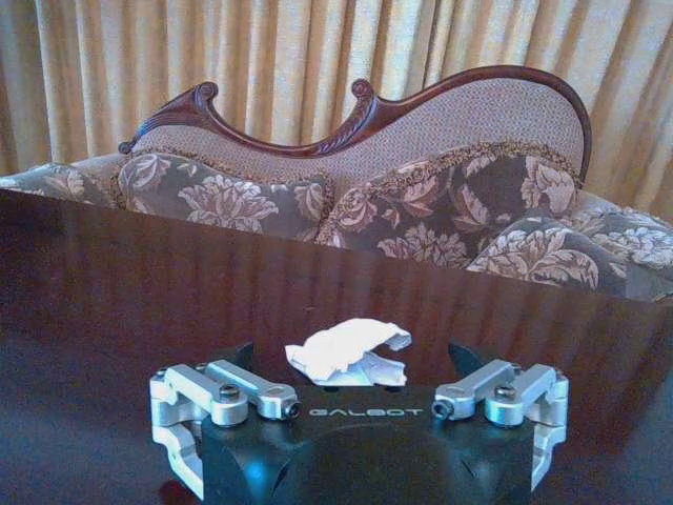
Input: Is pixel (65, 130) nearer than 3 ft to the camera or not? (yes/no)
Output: No
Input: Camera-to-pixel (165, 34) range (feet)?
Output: 6.4 ft
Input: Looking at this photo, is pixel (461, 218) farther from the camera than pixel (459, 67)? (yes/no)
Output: No
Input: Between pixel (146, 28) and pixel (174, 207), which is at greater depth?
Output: Pixel (146, 28)
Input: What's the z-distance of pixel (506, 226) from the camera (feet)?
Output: 3.9 ft
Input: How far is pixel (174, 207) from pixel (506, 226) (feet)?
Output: 3.3 ft
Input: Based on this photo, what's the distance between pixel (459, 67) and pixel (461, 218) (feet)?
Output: 3.2 ft
